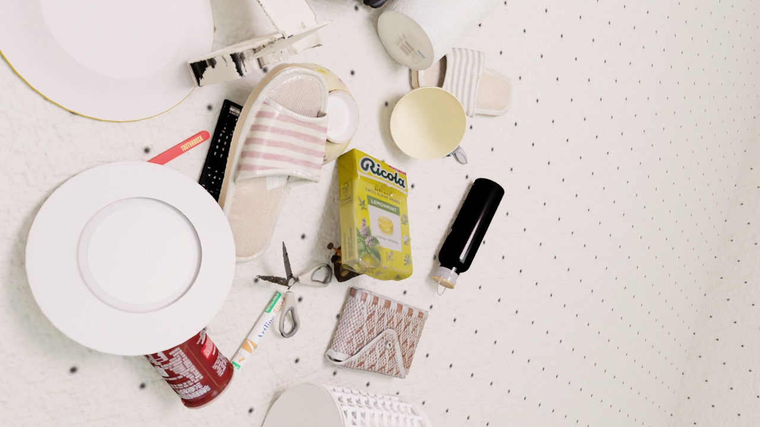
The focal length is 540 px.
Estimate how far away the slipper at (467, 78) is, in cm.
96.4
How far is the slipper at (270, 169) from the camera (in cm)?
66.8
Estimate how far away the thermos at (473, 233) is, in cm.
99.9
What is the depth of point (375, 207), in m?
0.78
